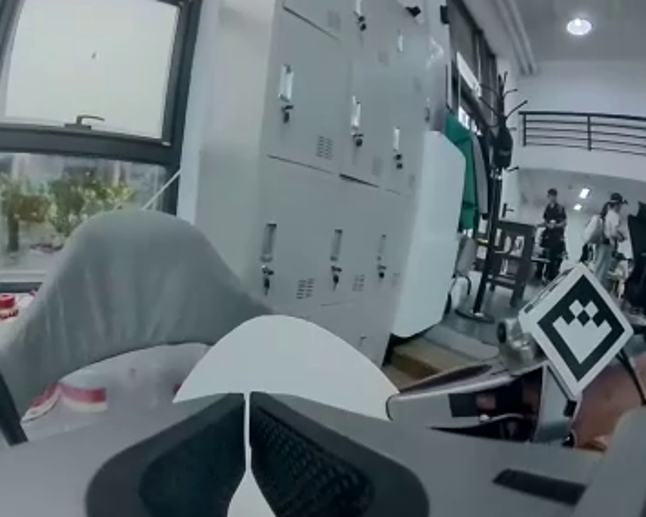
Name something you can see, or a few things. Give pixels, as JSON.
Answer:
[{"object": "cushion", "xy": [284, 355]}]

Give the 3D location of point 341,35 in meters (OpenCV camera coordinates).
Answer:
(0.105, -0.775, 0.836)

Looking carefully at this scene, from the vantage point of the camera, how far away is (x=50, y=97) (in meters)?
0.711

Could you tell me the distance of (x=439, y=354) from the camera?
1.530 m

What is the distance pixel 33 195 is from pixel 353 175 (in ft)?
4.558

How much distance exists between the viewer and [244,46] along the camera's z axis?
0.746 metres

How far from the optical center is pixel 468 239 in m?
2.805

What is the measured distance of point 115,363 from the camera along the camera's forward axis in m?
0.688

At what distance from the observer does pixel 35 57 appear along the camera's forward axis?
0.607 m

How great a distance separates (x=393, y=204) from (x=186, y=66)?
1.206m

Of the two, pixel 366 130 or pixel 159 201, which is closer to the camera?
pixel 366 130

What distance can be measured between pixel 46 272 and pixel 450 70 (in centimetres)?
392.3

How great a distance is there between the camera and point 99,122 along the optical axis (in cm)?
90.2

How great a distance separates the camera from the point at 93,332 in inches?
14.54

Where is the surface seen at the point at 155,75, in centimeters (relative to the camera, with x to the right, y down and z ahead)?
(-76.4, -91.9, 103.3)

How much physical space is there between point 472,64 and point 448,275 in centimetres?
467.0

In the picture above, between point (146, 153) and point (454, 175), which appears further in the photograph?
point (454, 175)

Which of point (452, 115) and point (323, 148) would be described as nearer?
point (323, 148)
